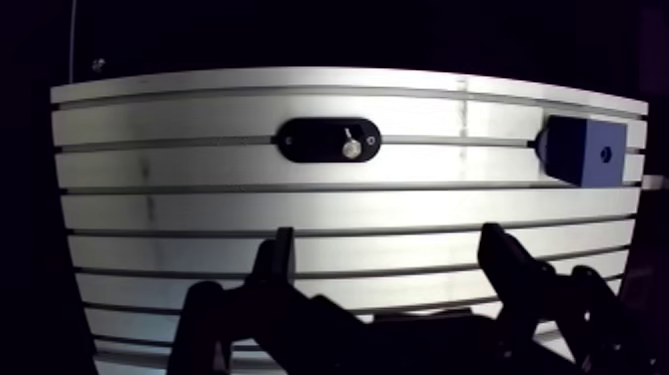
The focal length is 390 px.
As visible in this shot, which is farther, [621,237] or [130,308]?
[621,237]

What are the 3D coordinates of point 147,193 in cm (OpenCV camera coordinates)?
(-20.3, 0.6, 38.4)

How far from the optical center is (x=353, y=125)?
381 millimetres

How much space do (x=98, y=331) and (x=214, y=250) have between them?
0.216 m

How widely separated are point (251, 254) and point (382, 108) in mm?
208

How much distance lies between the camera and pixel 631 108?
422 mm

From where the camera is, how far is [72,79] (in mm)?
347

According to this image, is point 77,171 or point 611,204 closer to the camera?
point 77,171

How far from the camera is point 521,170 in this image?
421 mm

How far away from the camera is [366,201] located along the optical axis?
408mm

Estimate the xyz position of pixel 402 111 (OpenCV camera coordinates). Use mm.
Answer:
(71, -79, 392)

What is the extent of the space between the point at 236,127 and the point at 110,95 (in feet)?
0.488

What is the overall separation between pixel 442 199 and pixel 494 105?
0.122 metres

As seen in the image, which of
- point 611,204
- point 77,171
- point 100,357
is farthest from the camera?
point 611,204

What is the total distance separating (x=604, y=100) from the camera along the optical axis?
16.32 inches

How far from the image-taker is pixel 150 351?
1.389ft

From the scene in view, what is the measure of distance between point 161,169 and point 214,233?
0.090 meters

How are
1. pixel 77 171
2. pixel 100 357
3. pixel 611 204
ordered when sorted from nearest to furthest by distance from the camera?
pixel 77 171, pixel 100 357, pixel 611 204

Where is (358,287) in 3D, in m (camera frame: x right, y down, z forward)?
(0.027, 0.114, 0.429)

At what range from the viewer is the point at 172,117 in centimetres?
36.9

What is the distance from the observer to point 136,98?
364 millimetres

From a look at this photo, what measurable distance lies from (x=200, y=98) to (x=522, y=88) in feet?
1.172

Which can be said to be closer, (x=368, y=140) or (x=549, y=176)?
(x=368, y=140)
